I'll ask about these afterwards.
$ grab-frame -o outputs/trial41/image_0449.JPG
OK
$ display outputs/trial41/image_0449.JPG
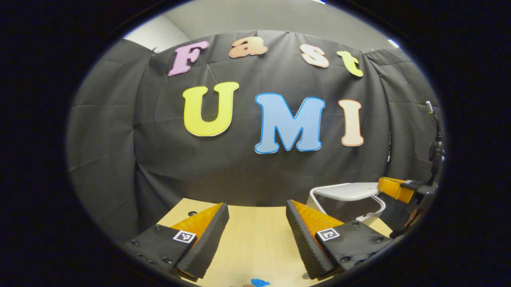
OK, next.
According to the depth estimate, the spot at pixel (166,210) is 0.692 meters from the camera.
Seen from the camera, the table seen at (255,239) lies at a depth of 0.414 meters.
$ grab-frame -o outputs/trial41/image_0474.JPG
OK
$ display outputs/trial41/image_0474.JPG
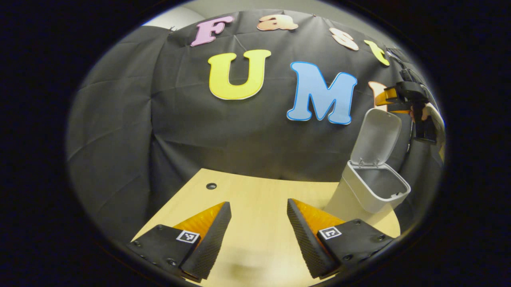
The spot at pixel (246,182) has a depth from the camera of 0.646 meters.
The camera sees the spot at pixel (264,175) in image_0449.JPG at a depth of 0.627 meters.
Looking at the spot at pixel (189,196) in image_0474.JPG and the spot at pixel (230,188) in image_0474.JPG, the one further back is the spot at pixel (230,188) in image_0474.JPG.
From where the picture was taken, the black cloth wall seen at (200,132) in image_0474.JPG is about 0.630 meters away.
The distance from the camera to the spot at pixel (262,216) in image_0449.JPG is 0.588 meters.
